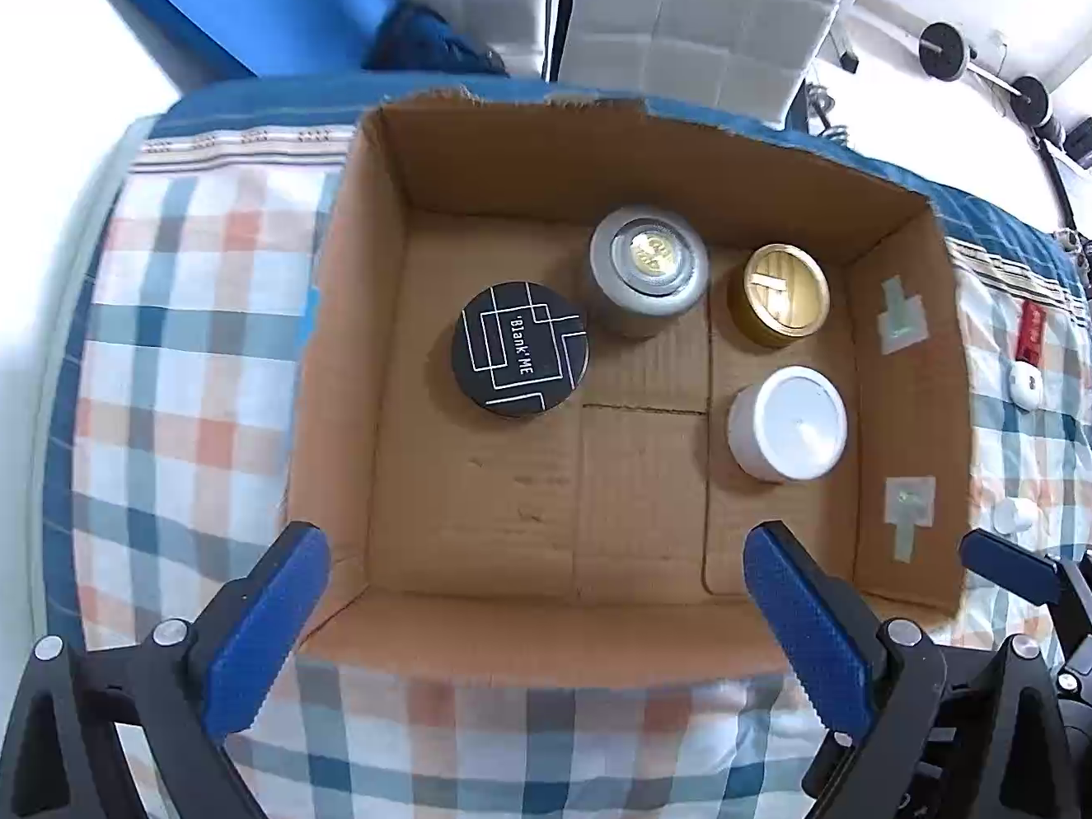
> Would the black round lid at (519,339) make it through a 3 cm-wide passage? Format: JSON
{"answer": false}
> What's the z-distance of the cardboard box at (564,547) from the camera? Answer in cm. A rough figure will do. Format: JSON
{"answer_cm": 28}
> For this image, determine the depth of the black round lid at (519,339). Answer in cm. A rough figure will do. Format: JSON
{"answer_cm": 27}
